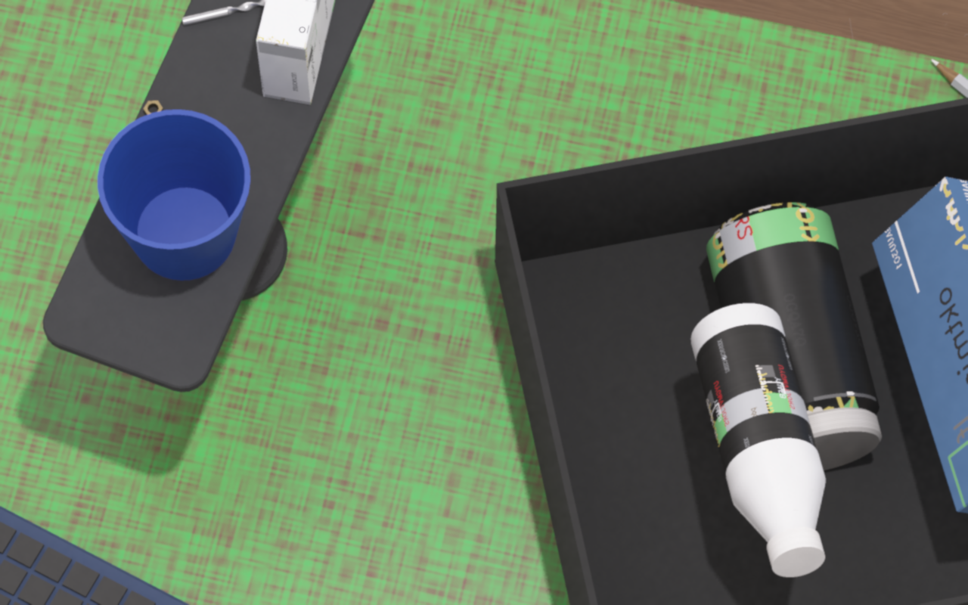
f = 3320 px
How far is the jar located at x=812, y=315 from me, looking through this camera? 6.4 feet.
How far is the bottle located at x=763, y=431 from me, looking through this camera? 6.1 feet.
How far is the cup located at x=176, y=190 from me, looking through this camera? 6.2 feet.
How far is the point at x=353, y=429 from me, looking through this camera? 6.6 feet.
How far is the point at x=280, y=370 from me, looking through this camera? 6.6 feet.
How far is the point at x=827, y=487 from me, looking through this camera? 6.5 feet.
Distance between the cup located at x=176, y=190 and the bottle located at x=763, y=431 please 1.2 feet.
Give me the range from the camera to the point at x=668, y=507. 6.5 feet.
